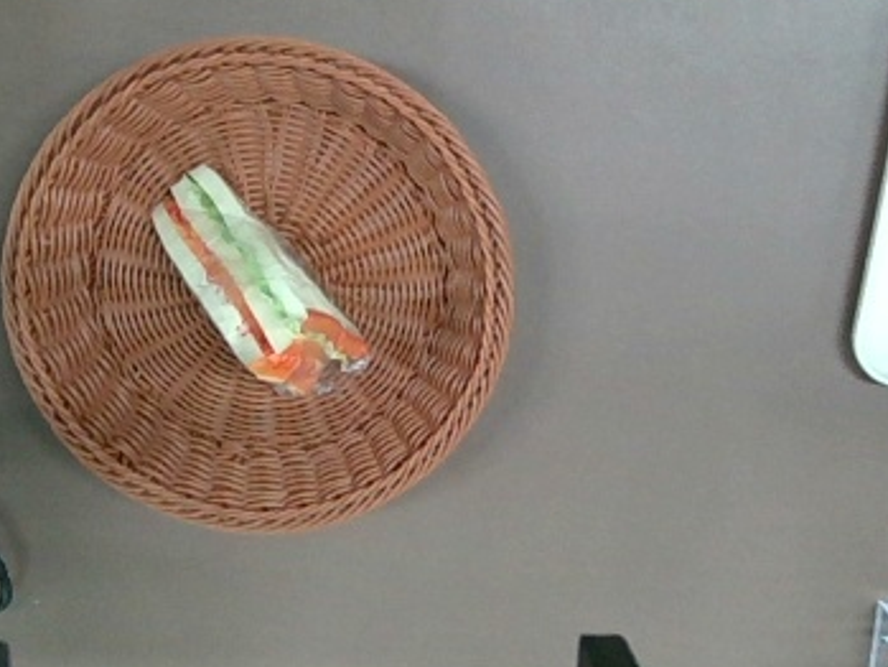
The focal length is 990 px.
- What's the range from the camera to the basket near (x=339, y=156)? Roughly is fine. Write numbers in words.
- Sixty centimetres.
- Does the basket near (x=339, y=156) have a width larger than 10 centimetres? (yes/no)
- Yes.
